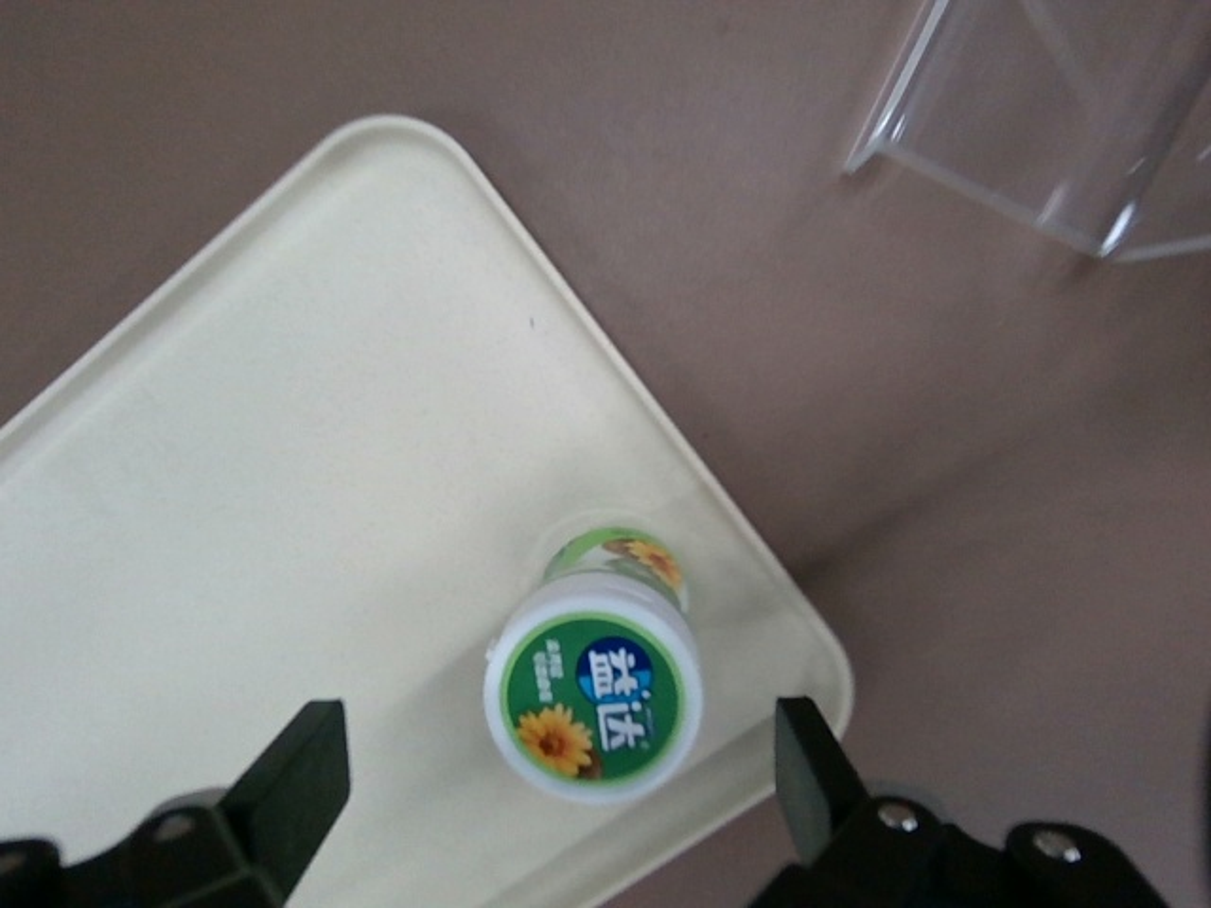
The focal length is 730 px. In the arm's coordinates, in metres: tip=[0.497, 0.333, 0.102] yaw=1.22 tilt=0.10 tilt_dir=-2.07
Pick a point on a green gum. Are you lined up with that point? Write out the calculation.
Green gum: pixel (593, 685)
Going straight down, the gripper lands at: (579, 674)
Offset right in the picture ≈ 0.003 m
Offset up in the picture ≈ -0.003 m
Picture right, in the arm's axes = (cos(yaw), sin(yaw)) = (cos(1.22), sin(1.22)) = (0.344, 0.939)
Picture up, in the arm's axes = (-sin(yaw), cos(yaw)) = (-0.939, 0.344)
Move = offset right × picture right + offset up × picture up = 0.003 × (0.344, 0.939) + (-0.003) × (-0.939, 0.344) = (0.004, 0.002) m
Target = tip + move = (0.497, 0.333) + (0.004, 0.002) = (0.501, 0.335) m
Distance to move = √(0.004² + 0.002²) = 0.004 m
Lined up (within 0.02 m)? 0.004 < 0.02, so yes
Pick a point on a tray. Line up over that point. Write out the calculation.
Tray: pixel (286, 492)
Going straight down, the gripper lands at: (579, 674)
Offset right in the picture ≈ -0.121 m
Offset up in the picture ≈ 0.028 m
Picture right, in the arm's axes = (cos(yaw), sin(yaw)) = (cos(1.22), sin(1.22)) = (0.344, 0.939)
Picture up, in the arm's axes = (-sin(yaw), cos(yaw)) = (-0.939, 0.344)
Move = offset right × picture right + offset up × picture up = -0.121 × (0.344, 0.939) + 0.028 × (-0.939, 0.344) = (-0.068, -0.104) m
Target = tip + move = (0.497, 0.333) + (-0.068, -0.104) = (0.429, 0.229) m
Distance to move = √((-0.068)² + (-0.104)²) = 0.124 m
Lined up before moving (within 0.02 m)? 0.124 ≥ 0.02, so no
